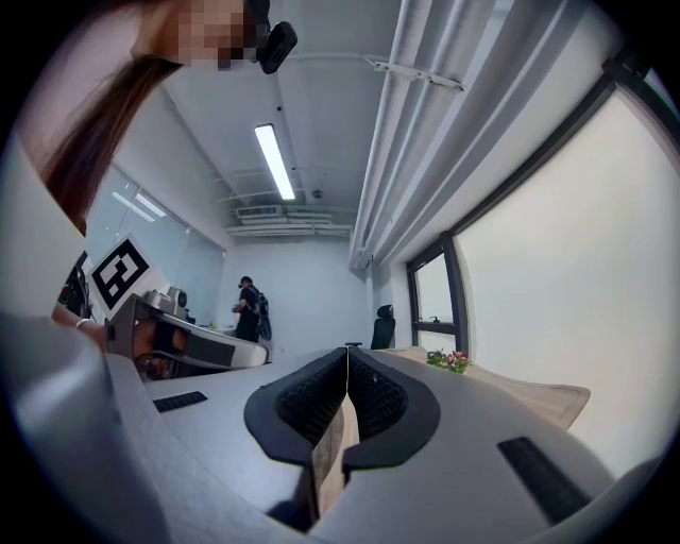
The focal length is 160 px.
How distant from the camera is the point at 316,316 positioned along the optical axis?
300.3cm

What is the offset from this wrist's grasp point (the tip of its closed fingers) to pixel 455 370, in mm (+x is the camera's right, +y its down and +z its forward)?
(440, 344, 397)

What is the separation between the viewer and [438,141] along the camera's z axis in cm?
75.0

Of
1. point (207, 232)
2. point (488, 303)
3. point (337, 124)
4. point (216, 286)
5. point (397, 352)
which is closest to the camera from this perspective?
point (488, 303)

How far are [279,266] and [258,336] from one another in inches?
57.79

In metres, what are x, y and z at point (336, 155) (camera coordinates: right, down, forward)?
(-0.150, -1.729, 2.109)

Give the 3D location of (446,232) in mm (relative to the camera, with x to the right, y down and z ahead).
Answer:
(946, -362, 1347)

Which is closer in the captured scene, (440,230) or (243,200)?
(440,230)

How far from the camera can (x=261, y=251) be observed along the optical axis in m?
3.340

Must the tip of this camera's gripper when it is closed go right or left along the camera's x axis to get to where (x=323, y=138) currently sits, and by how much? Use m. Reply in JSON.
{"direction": "left", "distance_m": 0.305}

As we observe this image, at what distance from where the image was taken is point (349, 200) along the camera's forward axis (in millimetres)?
3030

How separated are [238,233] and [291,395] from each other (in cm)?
393.7

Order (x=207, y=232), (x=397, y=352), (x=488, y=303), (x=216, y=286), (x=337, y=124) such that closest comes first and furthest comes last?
(x=488, y=303)
(x=397, y=352)
(x=337, y=124)
(x=207, y=232)
(x=216, y=286)

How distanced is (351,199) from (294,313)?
2.510 meters

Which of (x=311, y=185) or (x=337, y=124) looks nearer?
(x=337, y=124)

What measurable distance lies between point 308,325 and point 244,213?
2.602m

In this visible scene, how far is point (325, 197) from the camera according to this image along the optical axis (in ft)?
9.702

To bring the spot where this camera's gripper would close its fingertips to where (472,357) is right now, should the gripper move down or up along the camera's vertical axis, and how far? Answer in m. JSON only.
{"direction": "down", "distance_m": 0.659}

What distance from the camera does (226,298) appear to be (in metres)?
2.909

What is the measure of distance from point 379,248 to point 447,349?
1.599 metres

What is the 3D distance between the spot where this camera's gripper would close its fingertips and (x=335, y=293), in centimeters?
307.0

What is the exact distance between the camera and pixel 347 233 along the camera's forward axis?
320.5 centimetres

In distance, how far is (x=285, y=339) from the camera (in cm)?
285.5

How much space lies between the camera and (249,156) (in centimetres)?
203.3

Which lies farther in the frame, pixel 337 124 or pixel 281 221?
pixel 281 221

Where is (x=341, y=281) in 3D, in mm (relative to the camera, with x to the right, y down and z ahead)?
(-93, 213, 3224)

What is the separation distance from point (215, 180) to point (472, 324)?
13.785 feet
